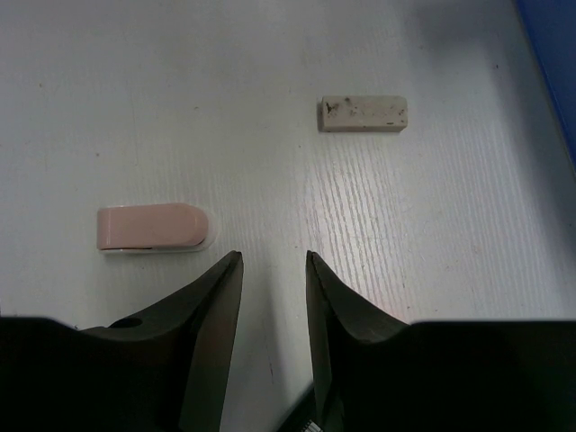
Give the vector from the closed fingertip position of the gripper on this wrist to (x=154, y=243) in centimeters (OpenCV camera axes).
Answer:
(-6.3, -0.5, 3.3)

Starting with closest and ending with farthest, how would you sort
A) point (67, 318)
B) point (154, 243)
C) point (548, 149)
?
point (154, 243)
point (67, 318)
point (548, 149)

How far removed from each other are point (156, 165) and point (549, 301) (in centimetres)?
26.7

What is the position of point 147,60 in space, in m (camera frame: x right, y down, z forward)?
(-0.093, -0.106, 0.231)

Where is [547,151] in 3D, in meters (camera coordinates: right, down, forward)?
(0.175, -0.047, 0.235)

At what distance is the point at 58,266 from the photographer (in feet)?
0.703

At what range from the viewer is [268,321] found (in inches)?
8.47

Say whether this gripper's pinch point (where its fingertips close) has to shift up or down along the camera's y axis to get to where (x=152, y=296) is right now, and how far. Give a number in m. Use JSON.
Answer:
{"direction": "down", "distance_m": 0.029}

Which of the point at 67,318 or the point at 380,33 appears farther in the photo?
the point at 380,33

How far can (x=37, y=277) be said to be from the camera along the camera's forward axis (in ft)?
0.699

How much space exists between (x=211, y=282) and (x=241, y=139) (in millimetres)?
141

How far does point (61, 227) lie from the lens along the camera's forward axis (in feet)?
0.712

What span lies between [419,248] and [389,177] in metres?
0.050

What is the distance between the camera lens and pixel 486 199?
0.753 ft

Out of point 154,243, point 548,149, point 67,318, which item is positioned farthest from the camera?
point 548,149

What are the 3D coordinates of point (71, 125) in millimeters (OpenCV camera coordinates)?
(-140, -62, 225)

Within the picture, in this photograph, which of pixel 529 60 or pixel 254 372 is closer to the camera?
pixel 254 372

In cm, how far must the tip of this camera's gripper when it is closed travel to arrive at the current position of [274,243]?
7.1

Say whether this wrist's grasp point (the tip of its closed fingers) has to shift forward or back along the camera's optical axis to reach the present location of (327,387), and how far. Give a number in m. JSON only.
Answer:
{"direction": "back", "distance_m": 0.073}

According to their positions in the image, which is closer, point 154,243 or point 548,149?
point 154,243

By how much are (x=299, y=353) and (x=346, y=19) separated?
22.3 centimetres

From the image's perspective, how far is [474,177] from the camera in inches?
9.09

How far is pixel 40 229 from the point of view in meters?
0.216

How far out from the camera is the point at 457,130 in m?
0.234

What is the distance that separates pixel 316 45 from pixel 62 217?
19.9cm

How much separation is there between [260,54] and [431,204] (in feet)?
0.494

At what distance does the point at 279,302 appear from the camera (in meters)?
0.217
